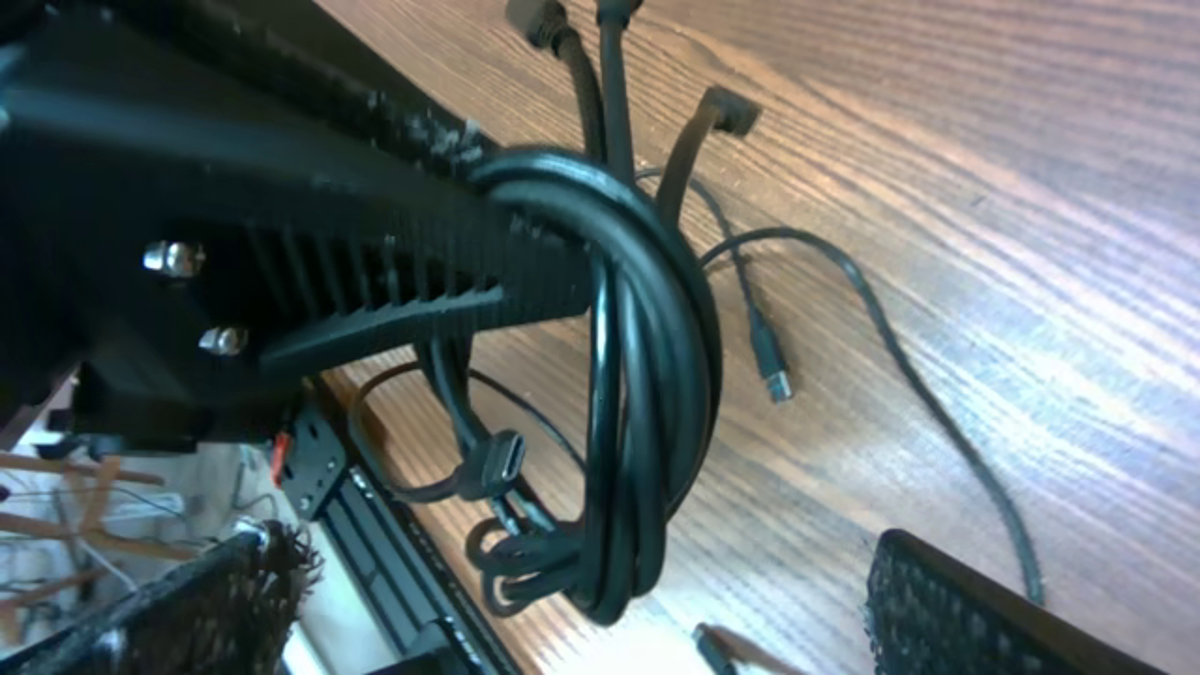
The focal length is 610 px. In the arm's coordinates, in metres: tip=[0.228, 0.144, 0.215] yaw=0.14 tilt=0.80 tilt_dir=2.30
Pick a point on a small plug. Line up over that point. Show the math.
Small plug: at (764, 340)
Where the gripper would land: (596, 556)
Offset right in the picture ≈ -0.028 m, after correcting for the viewing angle (in raw pixels, the point is right of the landing spot)
Offset up in the picture ≈ 0.077 m
Picture right, in the arm's axes = (cos(yaw), sin(yaw)) = (cos(0.14), sin(0.14)) = (0.990, 0.140)
Picture up, in the arm's axes = (-sin(yaw), cos(yaw)) = (-0.140, 0.990)
Move = offset right * picture right + offset up * picture up = -0.028 * (0.990, 0.140) + 0.077 * (-0.140, 0.990) = (-0.039, 0.072) m
Target = tip + move = (0.228, 0.144) + (-0.039, 0.072) = (0.189, 0.216) m
Distance to move = sqrt((-0.039)^2 + 0.072^2) = 0.082 m
Lined up to begin with (within 0.02 m)? 0.082 >= 0.02, so no
